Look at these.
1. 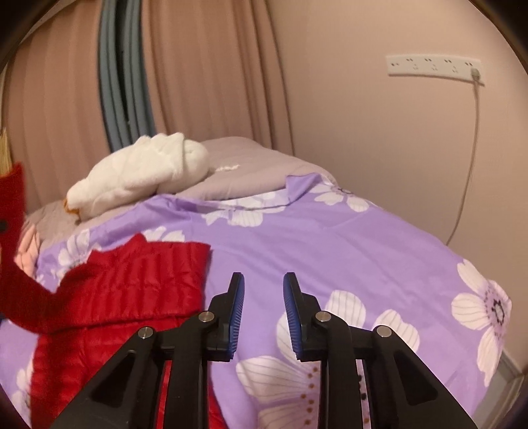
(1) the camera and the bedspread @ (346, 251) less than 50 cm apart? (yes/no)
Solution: Yes
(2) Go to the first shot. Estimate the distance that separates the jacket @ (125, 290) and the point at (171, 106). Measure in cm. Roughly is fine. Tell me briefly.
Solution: About 114 cm.
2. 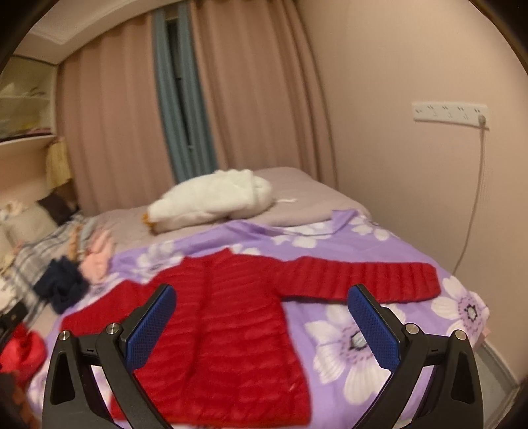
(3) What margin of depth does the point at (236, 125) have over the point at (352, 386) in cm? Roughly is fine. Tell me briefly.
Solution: Just about 106 cm.
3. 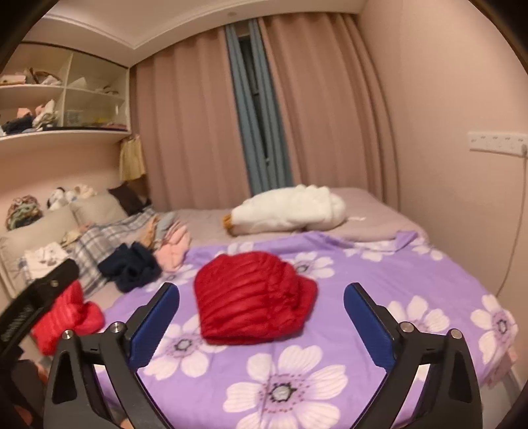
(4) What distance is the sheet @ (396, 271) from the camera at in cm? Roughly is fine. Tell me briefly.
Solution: Depth: 52 cm.
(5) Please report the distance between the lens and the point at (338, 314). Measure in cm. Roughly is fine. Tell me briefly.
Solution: I'd estimate 44 cm.
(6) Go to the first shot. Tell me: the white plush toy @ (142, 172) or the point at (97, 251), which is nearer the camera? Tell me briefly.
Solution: The point at (97, 251).
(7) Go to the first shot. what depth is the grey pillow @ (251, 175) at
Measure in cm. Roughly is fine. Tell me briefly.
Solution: It's roughly 58 cm from the lens.
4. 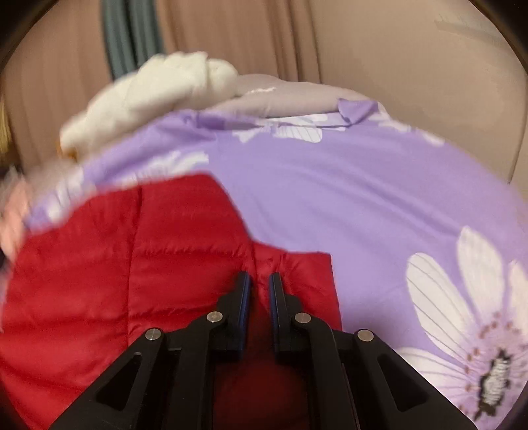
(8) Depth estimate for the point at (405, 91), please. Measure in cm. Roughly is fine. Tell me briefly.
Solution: Looks like 54 cm.
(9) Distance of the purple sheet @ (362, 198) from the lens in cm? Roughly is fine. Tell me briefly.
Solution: It's about 16 cm away.
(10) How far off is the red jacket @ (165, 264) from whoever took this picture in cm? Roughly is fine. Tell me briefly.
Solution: Close to 12 cm.
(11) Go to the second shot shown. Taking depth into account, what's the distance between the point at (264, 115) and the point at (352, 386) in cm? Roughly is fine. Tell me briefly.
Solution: I get 149 cm.
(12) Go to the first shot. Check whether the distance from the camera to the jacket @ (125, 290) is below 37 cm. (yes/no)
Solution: Yes
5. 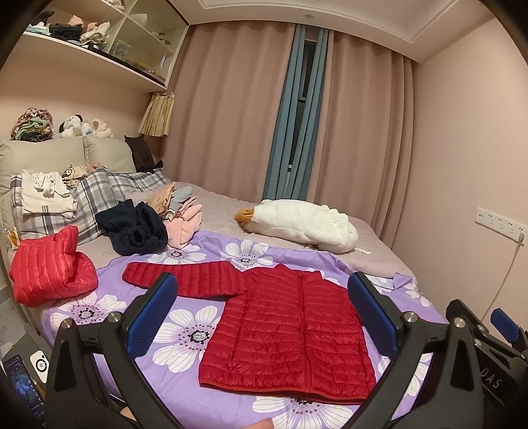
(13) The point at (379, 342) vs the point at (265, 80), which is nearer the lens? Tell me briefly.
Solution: Should be the point at (379, 342).
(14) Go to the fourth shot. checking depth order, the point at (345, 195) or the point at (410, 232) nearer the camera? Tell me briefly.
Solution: The point at (410, 232) sits closer.
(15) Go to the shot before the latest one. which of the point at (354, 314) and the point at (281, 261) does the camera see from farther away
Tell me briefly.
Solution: It would be the point at (281, 261).
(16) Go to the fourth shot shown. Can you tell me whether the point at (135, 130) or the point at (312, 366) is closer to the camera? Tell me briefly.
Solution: Closer: the point at (312, 366)
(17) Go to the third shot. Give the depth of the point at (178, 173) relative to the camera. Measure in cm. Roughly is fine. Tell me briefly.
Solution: Roughly 160 cm.
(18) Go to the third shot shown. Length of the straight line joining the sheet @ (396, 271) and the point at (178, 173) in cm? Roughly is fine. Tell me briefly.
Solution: Roughly 168 cm.
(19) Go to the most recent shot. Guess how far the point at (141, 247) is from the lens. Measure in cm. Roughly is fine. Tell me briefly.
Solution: Looks like 66 cm.
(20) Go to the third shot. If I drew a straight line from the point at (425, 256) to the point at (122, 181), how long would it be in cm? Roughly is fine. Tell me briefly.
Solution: I get 219 cm.
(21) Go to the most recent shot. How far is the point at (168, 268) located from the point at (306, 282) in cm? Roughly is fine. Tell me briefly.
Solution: Approximately 49 cm.
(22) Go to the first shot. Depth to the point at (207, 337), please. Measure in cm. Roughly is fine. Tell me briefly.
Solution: The camera is 7 cm from the point at (207, 337).
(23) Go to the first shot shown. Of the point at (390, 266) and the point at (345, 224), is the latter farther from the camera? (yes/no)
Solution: Yes
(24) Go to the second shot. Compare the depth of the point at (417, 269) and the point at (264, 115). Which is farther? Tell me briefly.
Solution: I think the point at (264, 115).
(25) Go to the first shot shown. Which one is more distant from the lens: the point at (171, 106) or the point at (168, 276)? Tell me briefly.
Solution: The point at (171, 106) sits farther back.
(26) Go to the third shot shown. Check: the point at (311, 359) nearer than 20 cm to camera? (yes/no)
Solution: No
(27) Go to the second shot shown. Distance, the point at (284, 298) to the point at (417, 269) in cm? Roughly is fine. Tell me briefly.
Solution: 33 cm or so.
